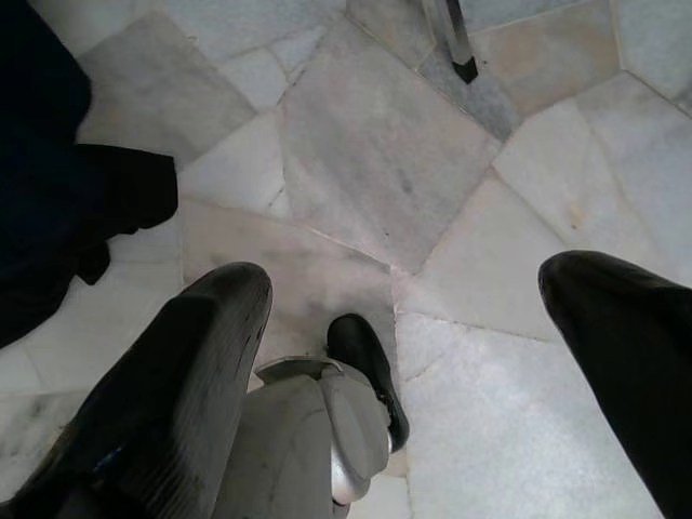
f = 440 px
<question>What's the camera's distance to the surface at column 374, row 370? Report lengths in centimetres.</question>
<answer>58.1 centimetres</answer>
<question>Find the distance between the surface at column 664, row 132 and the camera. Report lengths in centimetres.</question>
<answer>59.5 centimetres</answer>
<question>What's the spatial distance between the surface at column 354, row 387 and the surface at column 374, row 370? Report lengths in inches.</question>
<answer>10.7 inches</answer>
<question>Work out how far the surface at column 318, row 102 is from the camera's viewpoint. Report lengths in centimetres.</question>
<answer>63.6 centimetres</answer>
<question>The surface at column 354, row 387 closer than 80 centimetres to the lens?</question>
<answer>yes</answer>
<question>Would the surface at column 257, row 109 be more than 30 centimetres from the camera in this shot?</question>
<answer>yes</answer>
